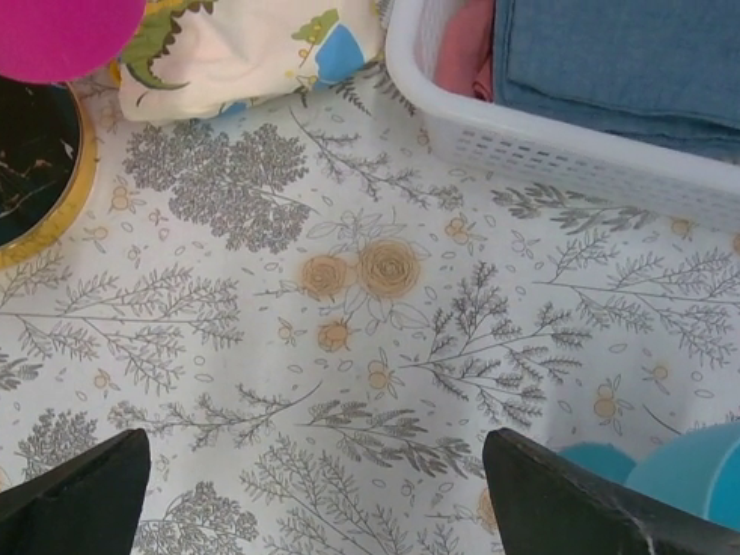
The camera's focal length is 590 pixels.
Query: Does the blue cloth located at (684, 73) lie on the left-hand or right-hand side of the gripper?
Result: right
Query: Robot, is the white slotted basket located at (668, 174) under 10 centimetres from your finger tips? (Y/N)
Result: N
